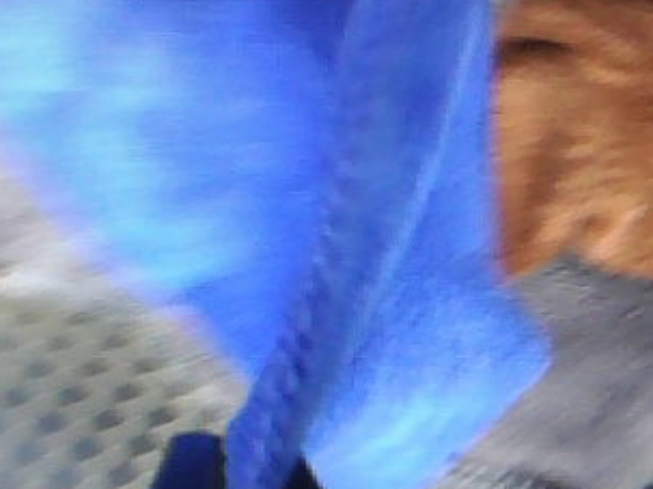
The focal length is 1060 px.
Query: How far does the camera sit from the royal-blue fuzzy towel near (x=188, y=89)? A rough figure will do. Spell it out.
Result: Nineteen centimetres
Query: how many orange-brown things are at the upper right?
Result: There is one orange-brown thing at the upper right.
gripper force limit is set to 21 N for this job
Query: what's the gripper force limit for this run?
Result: 21 N
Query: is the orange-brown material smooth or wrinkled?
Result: It looks wrinkled.
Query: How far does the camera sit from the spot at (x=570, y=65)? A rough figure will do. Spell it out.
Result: Nineteen centimetres
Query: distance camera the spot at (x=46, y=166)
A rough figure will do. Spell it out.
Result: Twenty-one centimetres
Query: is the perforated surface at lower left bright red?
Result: no, it's pale grey-beige
